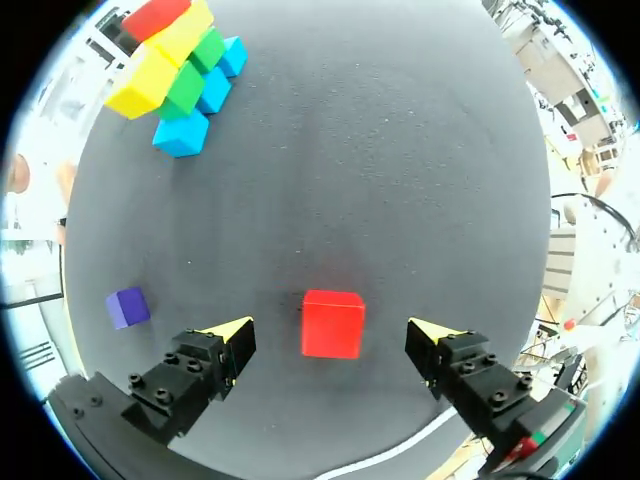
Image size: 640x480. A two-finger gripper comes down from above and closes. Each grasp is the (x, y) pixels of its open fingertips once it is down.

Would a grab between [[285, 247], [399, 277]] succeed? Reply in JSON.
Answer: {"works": false, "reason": "misses"}

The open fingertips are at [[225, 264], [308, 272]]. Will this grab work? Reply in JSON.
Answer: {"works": false, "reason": "finger_hits_object"}

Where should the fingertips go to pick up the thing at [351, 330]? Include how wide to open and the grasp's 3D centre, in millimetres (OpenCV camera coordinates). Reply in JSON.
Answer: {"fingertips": [[289, 314], [375, 317]], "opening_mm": 52, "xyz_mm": [2, 43, 121]}

